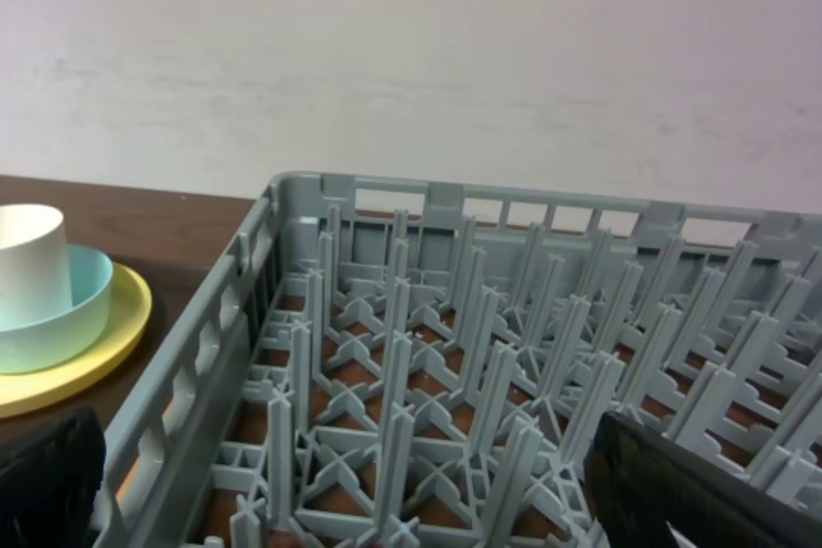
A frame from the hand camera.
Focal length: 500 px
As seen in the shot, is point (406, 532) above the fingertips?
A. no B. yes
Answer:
A
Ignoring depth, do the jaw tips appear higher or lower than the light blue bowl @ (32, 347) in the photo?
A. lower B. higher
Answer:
A
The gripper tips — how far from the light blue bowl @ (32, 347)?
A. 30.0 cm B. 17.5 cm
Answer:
A
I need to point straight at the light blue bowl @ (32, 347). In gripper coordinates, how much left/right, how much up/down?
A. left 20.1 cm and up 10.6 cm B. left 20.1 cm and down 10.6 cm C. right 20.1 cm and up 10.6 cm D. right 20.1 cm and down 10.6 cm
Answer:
B
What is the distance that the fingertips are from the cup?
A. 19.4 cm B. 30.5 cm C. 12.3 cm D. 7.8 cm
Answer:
B
